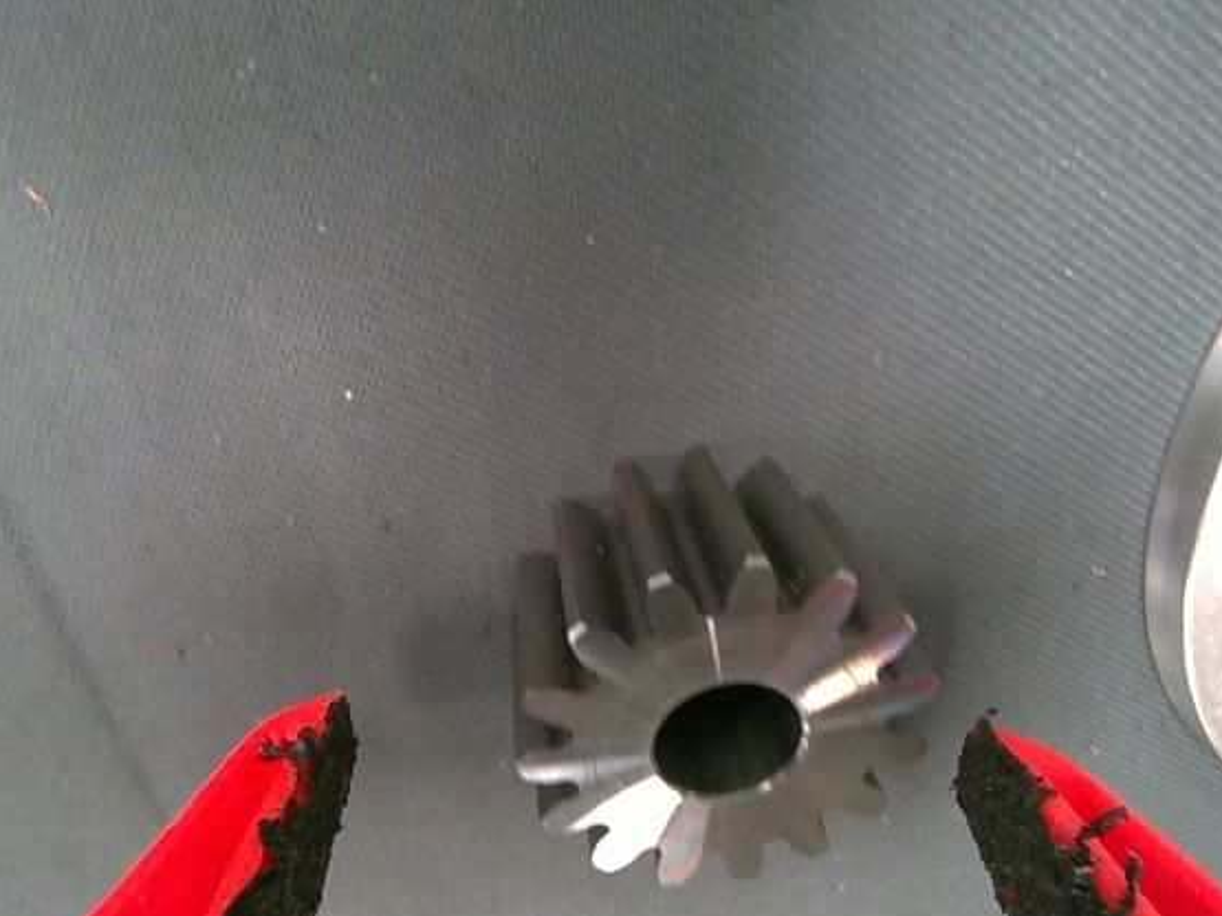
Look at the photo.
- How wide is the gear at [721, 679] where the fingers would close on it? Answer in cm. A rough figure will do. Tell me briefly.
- The width across the gear at [721, 679] works out to 4 cm.
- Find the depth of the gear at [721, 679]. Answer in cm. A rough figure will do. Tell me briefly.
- Measured from the camera, the gear at [721, 679] is 8 cm away.
